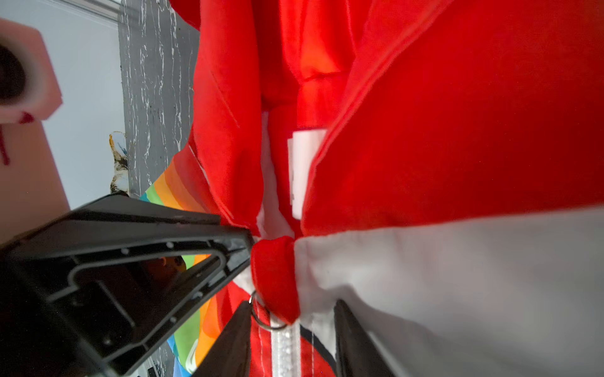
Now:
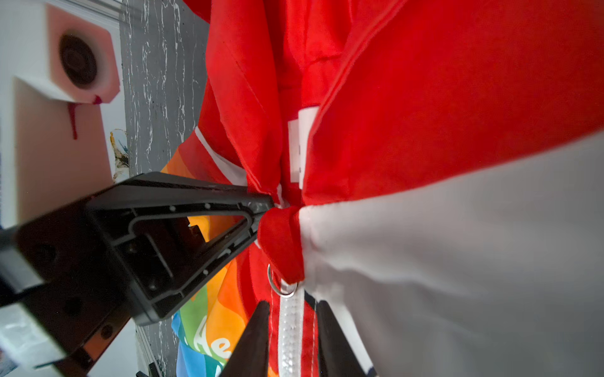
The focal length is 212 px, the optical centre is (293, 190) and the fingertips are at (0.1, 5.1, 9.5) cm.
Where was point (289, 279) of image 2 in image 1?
[281, 315]
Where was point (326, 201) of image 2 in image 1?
[329, 230]
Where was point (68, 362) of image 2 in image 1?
out of view
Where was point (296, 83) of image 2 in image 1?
[291, 99]
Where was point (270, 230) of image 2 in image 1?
[260, 262]
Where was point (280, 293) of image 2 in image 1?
[271, 328]
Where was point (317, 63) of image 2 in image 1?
[313, 80]
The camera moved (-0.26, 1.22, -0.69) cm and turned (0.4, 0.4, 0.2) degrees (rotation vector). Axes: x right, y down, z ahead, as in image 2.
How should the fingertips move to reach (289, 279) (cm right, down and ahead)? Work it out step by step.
Match in image 1: (281, 315)
Lens distortion: small
Corrected for the turn = (281, 315) rotated by (-0.4, -0.4, -0.2) degrees = (280, 317)
Disparity in y = 317 - 279 = 38 px
Pixels from centre = 317 - 190 = 127 px
Depth = (focal length * move down - pixels from centre * move ahead) / disparity = (212 * 1.22 - 127 * (-0.69)) / 38 = (258.64 - (-87.63)) / 38 = 346.27 / 38 = 9.1 cm
Right of the camera: about -0.2 cm
Down from the camera: about 3.6 cm
Offset = (right, down, depth) - fingertips = (-0.2, 3.6, 9.1) - (0.1, 5.1, 9.5) = (-0.3, -1.5, -0.4) cm
Would closing now pinch that exact spot? maybe
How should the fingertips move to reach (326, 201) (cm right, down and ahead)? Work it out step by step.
Match in image 1: (329, 230)
Lens distortion: small
Corrected for the turn = (329, 230) rotated by (-0.4, -0.4, -0.2) degrees = (328, 231)
Disparity in y = 231 - 201 = 30 px
Pixels from centre = 231 - 190 = 41 px
Depth = (focal length * move down - pixels from centre * move ahead) / disparity = (212 * 1.22 - 41 * (-0.69)) / 30 = (258.64 - (-28.29)) / 30 = 286.93 / 30 = 9.6 cm
Right of the camera = (x - centre x) * depth / focal length = (326 - 293) * 9.6 / 212 = 1.5 cm
Down from the camera = (y - centre y) * depth / focal length = (201 - 190) * 9.6 / 212 = 0.5 cm
Offset = (right, down, depth) - fingertips = (1.5, 0.5, 9.6) - (0.1, 5.1, 9.5) = (1.4, -4.6, 0.1) cm
Would closing now pinch that exact spot? no
